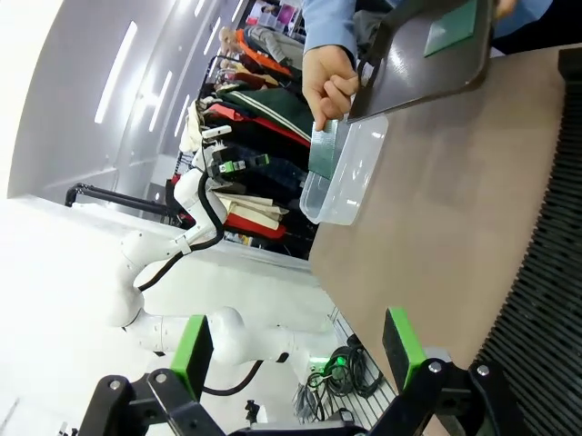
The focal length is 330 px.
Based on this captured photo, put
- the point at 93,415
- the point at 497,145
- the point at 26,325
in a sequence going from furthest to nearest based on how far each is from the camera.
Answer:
the point at 26,325 > the point at 497,145 > the point at 93,415

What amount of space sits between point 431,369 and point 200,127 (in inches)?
77.30

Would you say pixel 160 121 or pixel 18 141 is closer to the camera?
pixel 18 141

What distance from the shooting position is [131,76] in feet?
10.811

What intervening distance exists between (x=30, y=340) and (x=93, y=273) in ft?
3.008

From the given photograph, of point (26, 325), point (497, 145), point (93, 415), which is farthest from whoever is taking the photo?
point (26, 325)

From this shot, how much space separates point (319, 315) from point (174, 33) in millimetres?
4576

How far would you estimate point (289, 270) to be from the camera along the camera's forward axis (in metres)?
2.190

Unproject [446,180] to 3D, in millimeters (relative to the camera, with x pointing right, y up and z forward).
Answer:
(266, 76, 514)

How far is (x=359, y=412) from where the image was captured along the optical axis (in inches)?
29.71

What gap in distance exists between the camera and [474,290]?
0.397m

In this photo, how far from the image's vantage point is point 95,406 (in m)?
0.076

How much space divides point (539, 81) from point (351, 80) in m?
0.284

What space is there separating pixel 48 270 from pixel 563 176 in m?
2.411

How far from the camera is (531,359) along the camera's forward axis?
0.847ft

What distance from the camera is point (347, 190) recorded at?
771 mm

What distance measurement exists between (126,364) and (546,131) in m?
2.484

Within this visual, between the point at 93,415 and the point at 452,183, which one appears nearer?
the point at 93,415

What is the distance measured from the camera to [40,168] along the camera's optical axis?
1933 mm

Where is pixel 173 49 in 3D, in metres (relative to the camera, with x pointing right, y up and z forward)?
(-1.930, 2.868, 4.581)

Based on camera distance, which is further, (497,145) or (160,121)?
(160,121)

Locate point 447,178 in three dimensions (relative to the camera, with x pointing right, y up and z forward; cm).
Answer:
(26.7, 7.9, 51.3)

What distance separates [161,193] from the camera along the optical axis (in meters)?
6.352
